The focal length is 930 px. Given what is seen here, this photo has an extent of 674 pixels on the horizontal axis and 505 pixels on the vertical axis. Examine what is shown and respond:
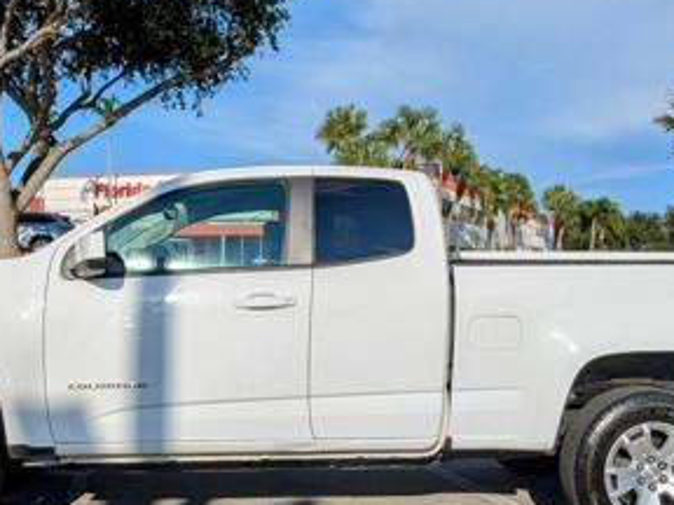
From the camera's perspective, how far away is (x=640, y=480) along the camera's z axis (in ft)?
15.8

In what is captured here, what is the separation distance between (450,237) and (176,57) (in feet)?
60.1

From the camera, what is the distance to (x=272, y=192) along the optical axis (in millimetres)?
4881

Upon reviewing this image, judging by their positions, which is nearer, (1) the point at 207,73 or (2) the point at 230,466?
(2) the point at 230,466

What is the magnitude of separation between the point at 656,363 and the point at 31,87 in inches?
824

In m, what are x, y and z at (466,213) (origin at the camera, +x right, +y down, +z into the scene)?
(9.12, -2.77, 65.97)

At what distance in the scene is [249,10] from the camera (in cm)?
2044

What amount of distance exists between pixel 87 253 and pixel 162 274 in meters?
0.38

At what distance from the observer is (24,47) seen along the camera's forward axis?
19.3 m

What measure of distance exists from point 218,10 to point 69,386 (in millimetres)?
17213

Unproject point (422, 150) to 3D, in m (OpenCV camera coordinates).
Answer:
(4.87, -5.89, 53.40)

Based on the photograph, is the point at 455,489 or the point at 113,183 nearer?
the point at 455,489

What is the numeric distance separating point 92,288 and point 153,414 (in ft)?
2.25

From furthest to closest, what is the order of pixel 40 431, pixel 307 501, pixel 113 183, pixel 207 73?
pixel 113 183, pixel 207 73, pixel 307 501, pixel 40 431

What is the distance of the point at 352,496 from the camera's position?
5.67 metres

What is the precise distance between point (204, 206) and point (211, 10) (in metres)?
16.6

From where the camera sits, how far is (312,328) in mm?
4602

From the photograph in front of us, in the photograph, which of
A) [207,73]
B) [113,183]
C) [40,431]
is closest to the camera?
[40,431]

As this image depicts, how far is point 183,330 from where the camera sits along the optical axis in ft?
14.8

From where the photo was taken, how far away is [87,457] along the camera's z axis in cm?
456

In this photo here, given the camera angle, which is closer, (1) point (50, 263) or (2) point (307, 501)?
(1) point (50, 263)

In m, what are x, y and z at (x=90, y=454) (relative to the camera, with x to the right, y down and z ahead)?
(-1.21, 0.99, 4.55)

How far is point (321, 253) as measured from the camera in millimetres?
4744
